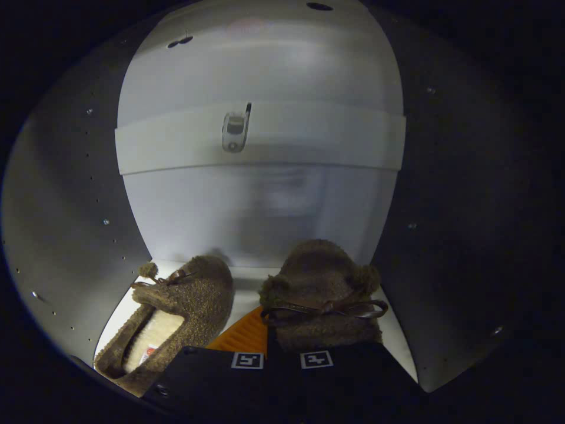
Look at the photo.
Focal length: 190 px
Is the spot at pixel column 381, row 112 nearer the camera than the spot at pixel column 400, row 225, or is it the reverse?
the spot at pixel column 381, row 112

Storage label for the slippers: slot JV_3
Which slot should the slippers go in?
The slippers should go in slot JV_3.

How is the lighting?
Dim, with dark edges

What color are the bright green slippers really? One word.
Brown

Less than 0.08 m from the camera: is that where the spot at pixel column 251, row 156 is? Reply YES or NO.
NO

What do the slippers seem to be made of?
They seem to be made of a fuzzy, fleece-like fabric.

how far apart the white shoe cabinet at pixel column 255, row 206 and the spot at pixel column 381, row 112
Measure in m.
0.186 m

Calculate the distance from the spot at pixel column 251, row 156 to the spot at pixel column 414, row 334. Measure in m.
It's about 0.274 m.

